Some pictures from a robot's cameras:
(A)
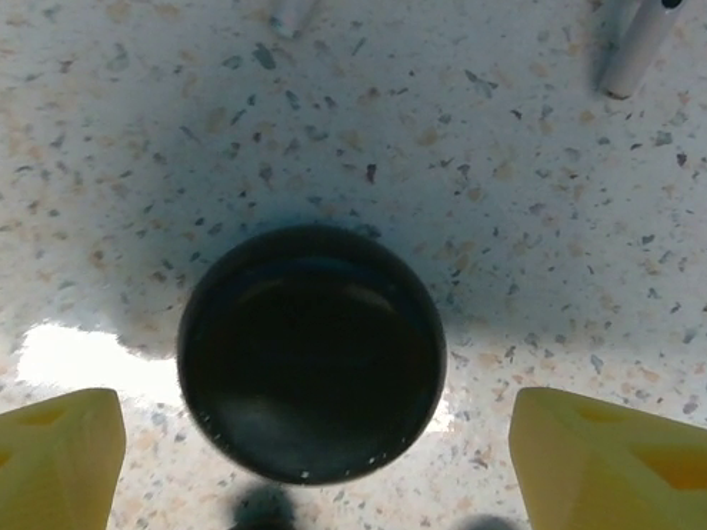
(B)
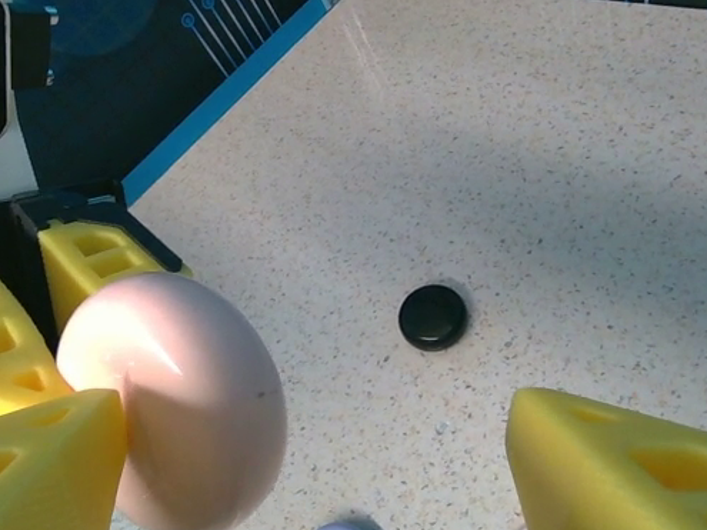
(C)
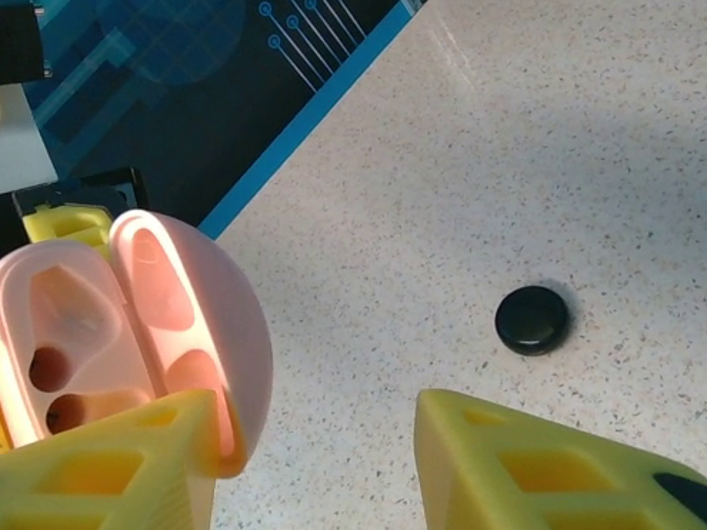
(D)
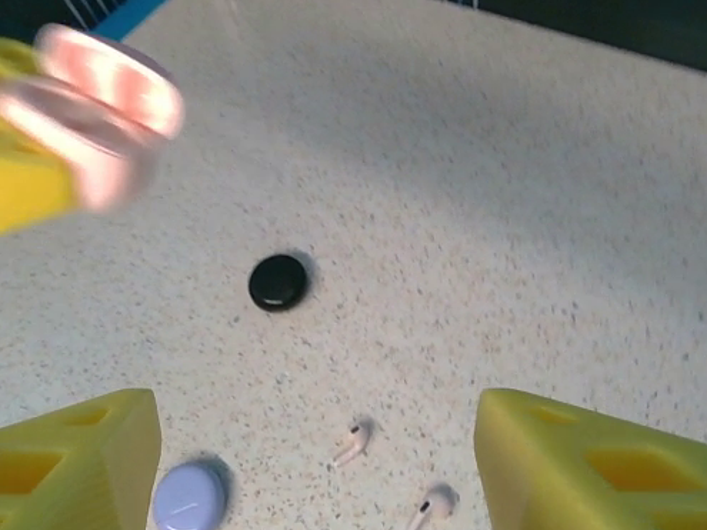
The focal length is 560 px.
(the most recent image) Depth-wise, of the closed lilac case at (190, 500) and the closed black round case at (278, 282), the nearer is the closed lilac case.
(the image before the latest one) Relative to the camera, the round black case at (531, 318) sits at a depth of 369 millimetres.
